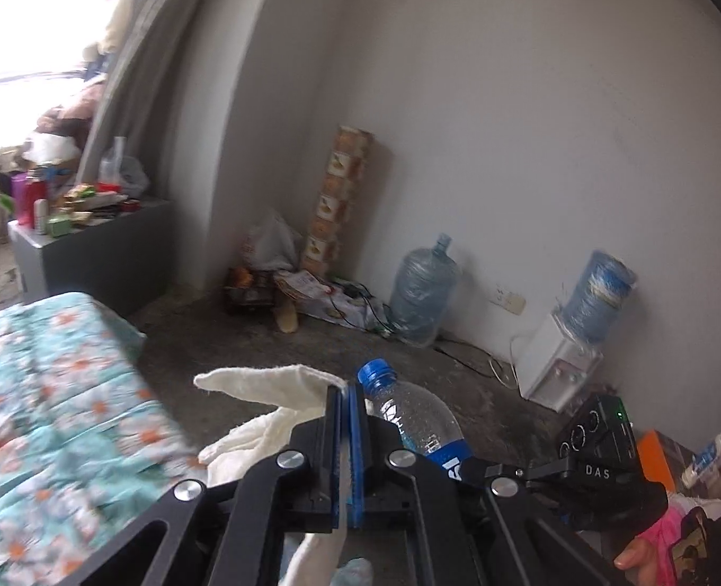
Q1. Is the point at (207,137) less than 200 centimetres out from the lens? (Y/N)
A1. Y

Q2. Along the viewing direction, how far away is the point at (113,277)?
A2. I'd say 85.9 centimetres.

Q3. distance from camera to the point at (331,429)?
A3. 8.9 centimetres or so.

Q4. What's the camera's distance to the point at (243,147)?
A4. Its depth is about 112.4 centimetres.

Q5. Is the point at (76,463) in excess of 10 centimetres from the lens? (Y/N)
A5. Y

